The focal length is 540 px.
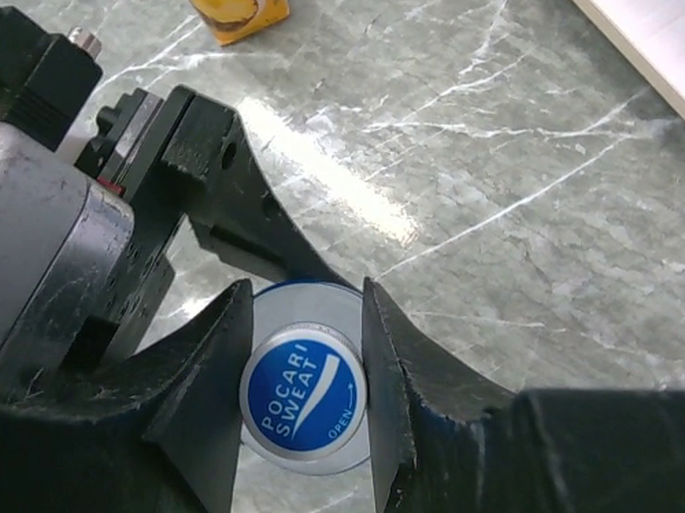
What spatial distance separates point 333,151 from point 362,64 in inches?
3.11

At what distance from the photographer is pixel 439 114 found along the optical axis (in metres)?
0.425

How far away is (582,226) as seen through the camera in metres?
0.393

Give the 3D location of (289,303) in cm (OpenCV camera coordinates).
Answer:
(-1.6, 1.4, 16.4)

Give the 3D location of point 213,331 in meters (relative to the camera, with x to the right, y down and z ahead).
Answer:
(-0.025, 0.014, 0.103)

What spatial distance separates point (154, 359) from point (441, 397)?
48 millimetres

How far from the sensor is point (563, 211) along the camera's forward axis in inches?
15.63

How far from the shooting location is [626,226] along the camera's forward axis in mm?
388

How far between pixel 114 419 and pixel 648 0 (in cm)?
41.0

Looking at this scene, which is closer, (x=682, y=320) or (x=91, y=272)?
(x=91, y=272)

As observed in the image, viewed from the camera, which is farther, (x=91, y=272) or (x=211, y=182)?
(x=211, y=182)

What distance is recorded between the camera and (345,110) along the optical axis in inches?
17.35

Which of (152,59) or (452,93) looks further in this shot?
(152,59)

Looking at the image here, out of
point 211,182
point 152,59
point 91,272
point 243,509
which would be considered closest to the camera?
point 91,272

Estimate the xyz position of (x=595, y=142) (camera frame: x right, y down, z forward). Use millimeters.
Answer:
(188, -85, 400)

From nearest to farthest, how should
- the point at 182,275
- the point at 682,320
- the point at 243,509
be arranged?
the point at 682,320 < the point at 243,509 < the point at 182,275

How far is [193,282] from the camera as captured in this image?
440 mm

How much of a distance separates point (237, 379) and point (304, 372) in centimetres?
1.5

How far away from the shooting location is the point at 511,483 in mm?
39

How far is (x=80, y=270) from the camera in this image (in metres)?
0.117

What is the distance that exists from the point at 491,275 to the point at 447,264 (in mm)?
32

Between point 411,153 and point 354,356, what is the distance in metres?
0.322

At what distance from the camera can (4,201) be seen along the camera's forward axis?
96 millimetres
